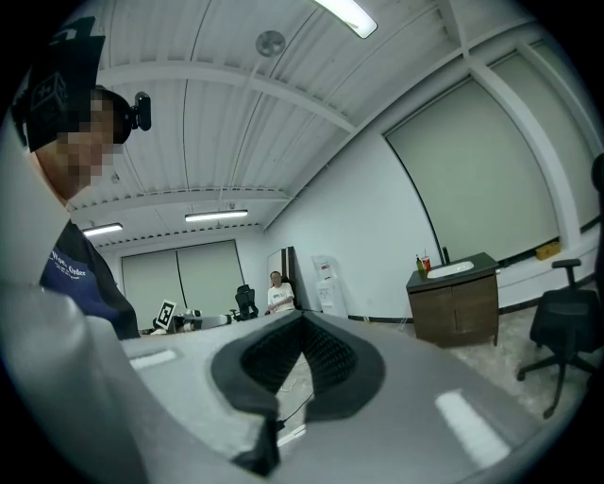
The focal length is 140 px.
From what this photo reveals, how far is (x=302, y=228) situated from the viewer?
301.0cm

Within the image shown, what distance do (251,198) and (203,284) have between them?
267.2cm

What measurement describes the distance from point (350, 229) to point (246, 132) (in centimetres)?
190.7

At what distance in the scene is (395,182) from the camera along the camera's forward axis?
1.455 metres

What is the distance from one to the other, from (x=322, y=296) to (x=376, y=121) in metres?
2.742

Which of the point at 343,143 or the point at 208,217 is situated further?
the point at 208,217

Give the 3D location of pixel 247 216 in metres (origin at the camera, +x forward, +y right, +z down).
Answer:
(3.650, -1.450, -0.665)

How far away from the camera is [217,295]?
11.069 feet

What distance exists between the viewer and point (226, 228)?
3899 millimetres

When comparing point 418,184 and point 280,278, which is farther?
point 280,278

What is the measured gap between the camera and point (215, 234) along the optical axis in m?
3.690

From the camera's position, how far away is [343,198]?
2.090m

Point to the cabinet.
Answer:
(459, 306)

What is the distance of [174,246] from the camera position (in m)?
3.002

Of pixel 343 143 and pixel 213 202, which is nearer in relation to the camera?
pixel 343 143

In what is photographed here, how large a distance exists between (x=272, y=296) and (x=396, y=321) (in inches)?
78.22

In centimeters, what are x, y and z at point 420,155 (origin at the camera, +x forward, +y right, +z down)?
(124.8, 141.4, -101.6)

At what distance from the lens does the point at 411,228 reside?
1394mm
